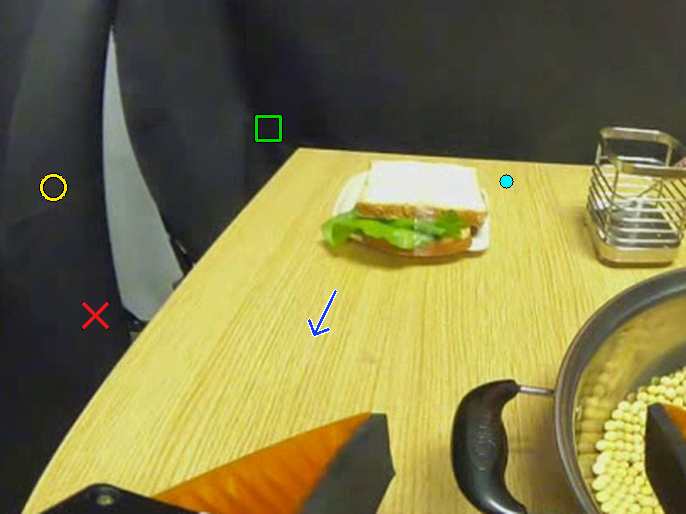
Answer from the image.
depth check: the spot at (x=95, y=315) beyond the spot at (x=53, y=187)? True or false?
true

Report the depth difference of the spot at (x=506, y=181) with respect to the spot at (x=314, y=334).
204 mm

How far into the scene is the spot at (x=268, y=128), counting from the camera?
779 mm

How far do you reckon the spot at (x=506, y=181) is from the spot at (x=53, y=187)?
591 mm

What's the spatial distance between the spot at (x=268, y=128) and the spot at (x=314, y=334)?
505 mm

